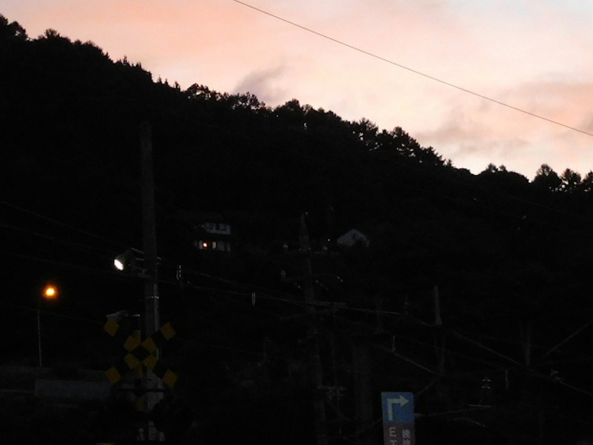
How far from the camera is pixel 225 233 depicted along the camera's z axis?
7014 cm

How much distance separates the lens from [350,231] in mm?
74663

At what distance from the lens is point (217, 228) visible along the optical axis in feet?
231

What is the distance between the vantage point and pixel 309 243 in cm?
4457

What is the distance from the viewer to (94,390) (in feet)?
192

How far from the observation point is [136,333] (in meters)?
19.3
